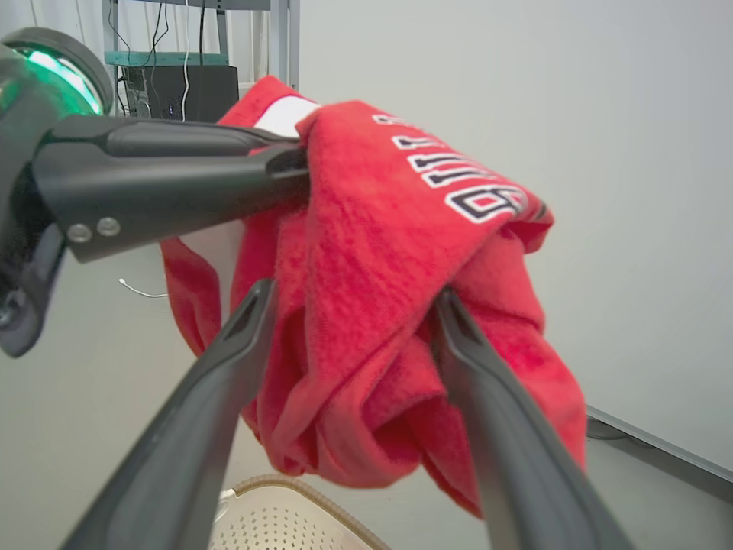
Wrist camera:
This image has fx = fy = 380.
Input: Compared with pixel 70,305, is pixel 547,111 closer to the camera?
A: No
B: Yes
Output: B
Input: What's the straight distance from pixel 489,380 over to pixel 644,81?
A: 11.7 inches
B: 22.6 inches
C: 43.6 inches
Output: B
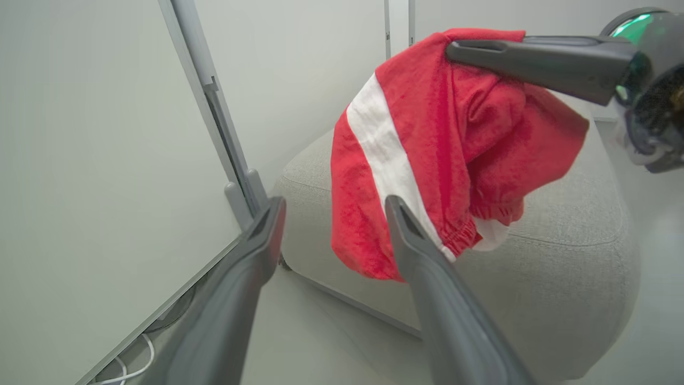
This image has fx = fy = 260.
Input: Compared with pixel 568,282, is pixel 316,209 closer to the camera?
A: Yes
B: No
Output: B
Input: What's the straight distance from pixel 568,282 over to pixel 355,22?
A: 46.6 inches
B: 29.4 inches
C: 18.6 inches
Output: A
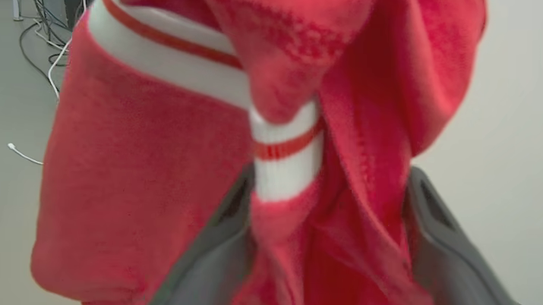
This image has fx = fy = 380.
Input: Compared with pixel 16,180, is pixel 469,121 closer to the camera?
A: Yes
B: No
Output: A
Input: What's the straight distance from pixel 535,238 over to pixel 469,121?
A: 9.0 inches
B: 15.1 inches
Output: A
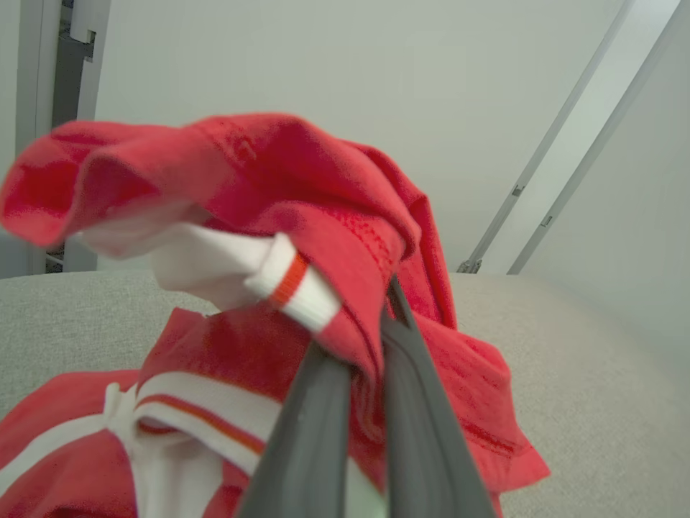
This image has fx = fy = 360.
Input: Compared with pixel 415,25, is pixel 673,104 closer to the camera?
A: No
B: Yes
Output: A
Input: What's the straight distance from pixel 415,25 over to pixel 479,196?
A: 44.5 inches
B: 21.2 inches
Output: B
